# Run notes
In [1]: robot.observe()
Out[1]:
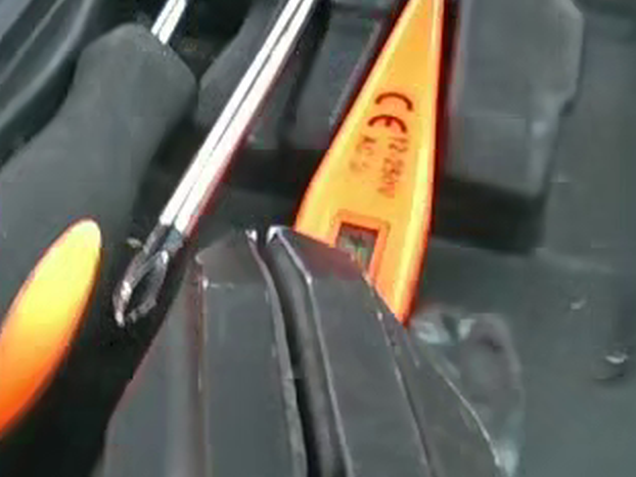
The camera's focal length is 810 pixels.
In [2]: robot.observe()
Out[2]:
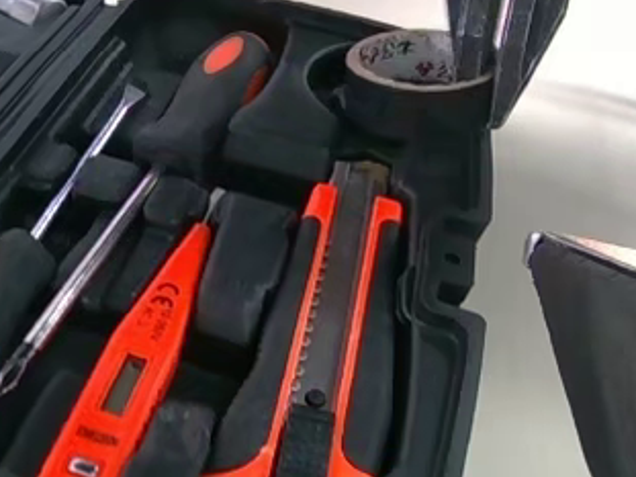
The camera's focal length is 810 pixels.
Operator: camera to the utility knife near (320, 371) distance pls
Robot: Approximately 196 millimeters.
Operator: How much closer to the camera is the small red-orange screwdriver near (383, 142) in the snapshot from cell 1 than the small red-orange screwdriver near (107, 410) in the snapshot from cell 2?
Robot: 56 millimeters.
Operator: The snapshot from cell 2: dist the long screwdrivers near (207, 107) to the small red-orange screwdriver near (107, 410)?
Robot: Approximately 116 millimeters.
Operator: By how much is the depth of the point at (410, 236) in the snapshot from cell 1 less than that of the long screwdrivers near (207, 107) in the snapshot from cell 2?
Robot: 145 millimeters.
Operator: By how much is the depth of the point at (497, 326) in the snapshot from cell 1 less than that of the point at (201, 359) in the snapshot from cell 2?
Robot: 98 millimeters.
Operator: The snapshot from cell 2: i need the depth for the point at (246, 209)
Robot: Approximately 231 millimeters.
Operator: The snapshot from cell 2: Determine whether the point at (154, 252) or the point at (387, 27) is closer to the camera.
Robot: The point at (154, 252).
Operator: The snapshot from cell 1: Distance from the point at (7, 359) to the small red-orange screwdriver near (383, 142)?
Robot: Approximately 62 millimeters.
